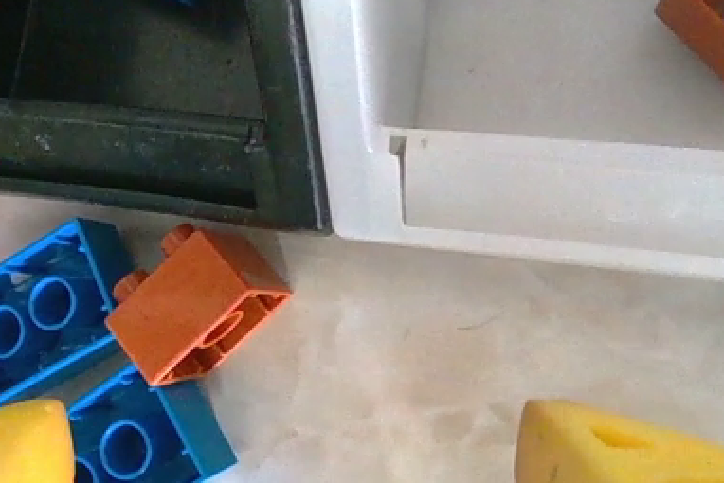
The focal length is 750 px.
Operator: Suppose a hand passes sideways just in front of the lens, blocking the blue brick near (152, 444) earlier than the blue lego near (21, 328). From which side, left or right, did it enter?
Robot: right
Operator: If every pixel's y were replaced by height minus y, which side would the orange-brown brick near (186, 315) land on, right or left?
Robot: left
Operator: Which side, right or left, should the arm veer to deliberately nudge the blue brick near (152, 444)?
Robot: left
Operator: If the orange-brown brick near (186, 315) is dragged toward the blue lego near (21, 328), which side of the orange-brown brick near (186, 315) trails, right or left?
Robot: right
